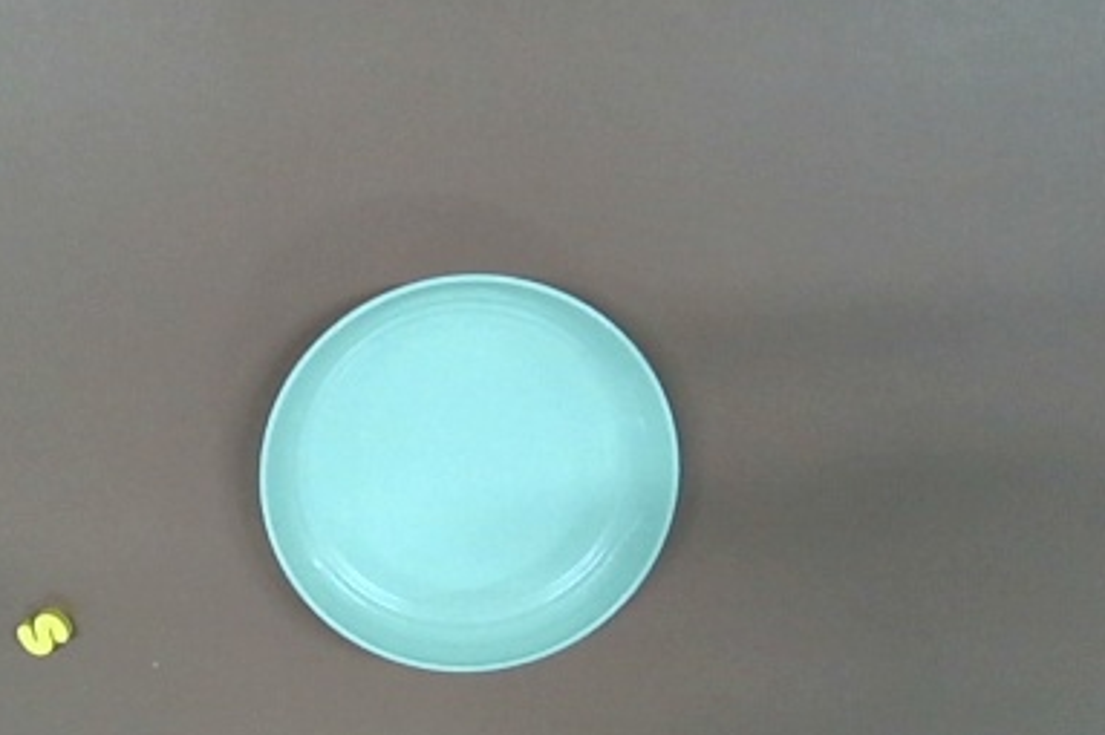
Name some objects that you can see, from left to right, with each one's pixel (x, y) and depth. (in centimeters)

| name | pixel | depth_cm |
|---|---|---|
| yellow letter | [41, 635] | 57.0 |
| turquoise plate | [468, 471] | 55.1 |

